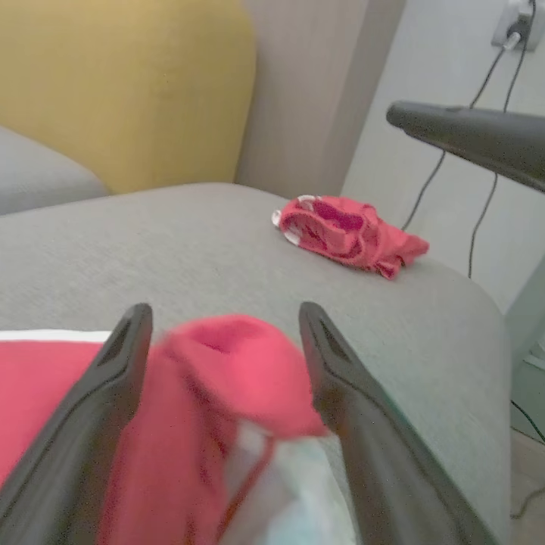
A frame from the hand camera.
[request] How far into the scene is the red cloth at column 333, row 225, counting from the camera? Use millimetres. Just the number.
[reply] 404
[request] How big is the red cloth at column 333, row 225 along its longest side? Use millimetres. Just the number.
[reply] 170
